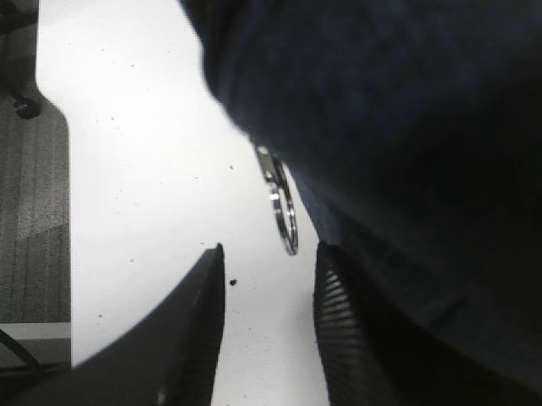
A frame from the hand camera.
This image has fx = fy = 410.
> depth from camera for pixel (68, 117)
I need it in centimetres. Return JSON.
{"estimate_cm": 27.6}
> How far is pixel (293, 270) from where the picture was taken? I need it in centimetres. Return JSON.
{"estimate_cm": 18.6}
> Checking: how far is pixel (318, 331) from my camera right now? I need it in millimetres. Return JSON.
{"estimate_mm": 114}
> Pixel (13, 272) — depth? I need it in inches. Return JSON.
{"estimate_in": 49.1}
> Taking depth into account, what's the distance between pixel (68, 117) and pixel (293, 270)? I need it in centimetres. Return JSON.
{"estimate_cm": 18.9}
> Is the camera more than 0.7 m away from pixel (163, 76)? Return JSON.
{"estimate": false}
